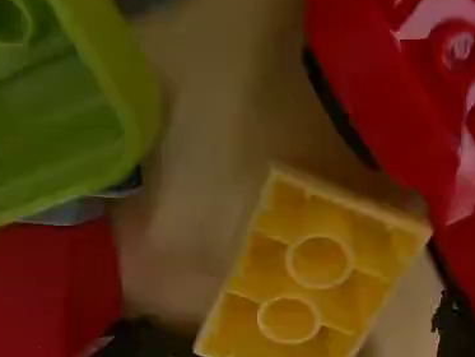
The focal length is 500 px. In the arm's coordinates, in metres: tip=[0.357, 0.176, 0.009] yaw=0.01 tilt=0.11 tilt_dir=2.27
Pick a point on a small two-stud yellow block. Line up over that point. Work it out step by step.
Small two-stud yellow block: at (307, 283)
Where the gripper would land: (301, 337)
Error right in the picture: about 0.001 m
Error up in the picture: about 0.014 m
Picture right, in the arm's axes = (cos(yaw), sin(yaw)) = (cos(0.01), sin(0.01)) = (1.000, 0.010)
Picture up, in the arm's axes = (-sin(yaw), cos(yaw)) = (-0.010, 1.000)
Move = error right * picture right + error up * picture up = 0.001 * (1.000, 0.010) + 0.014 * (-0.010, 1.000) = (0.001, 0.014) m
Goal = tip + move = (0.357, 0.176) + (0.001, 0.014) = (0.358, 0.190) m
Length of the move = sqrt(0.001^2 + 0.014^2) = 0.014 m
Lined up before moving (within 0.02 m)? 0.014 < 0.02, so yes
